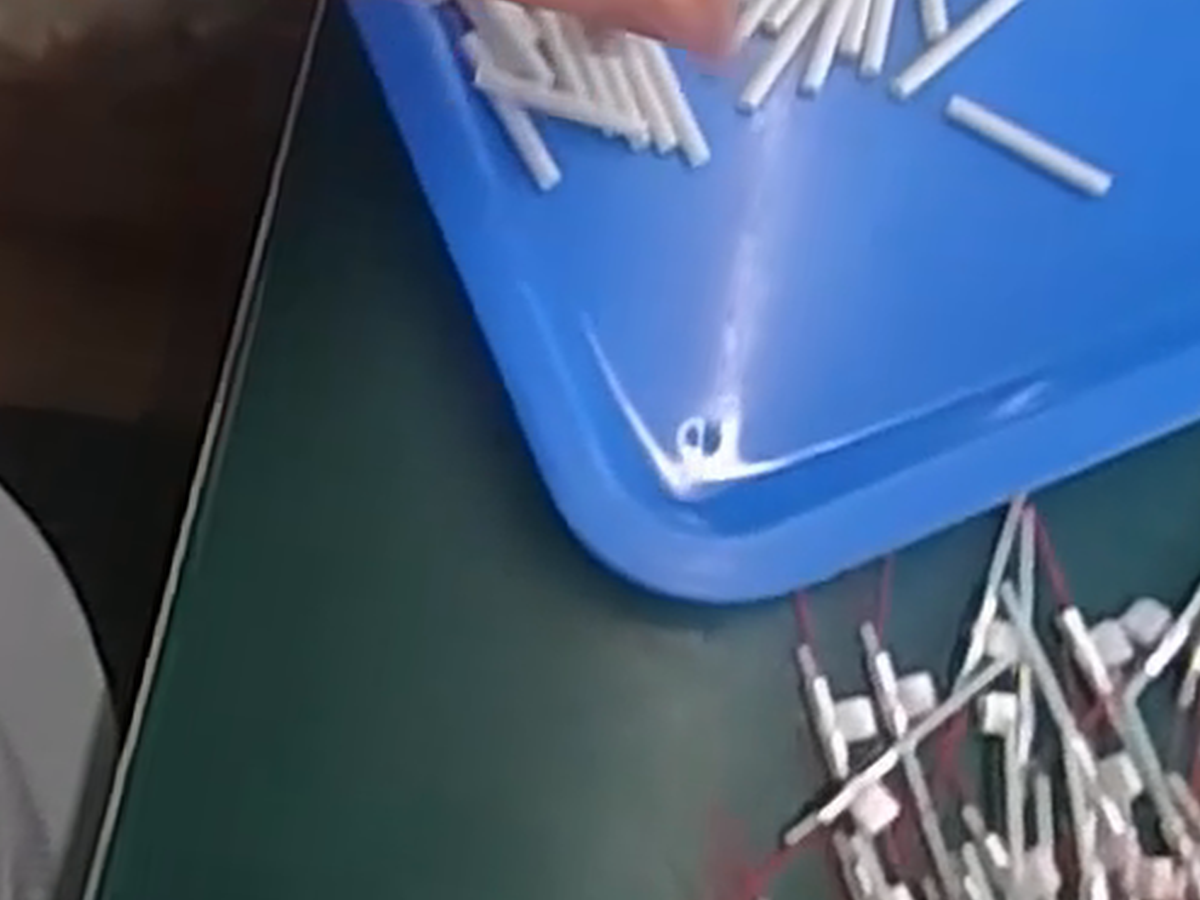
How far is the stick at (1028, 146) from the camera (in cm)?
37.0
